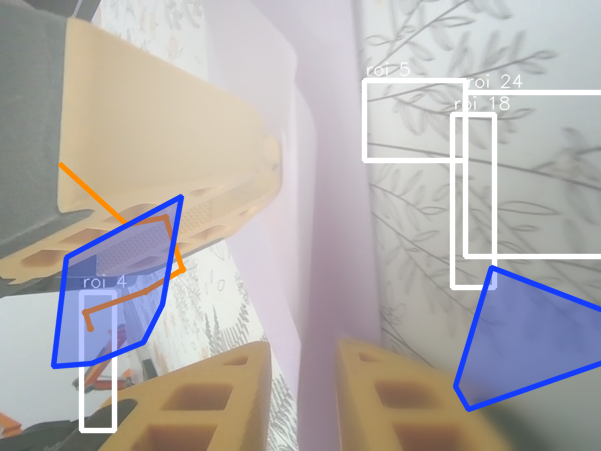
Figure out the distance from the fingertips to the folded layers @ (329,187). About 46 millimetres
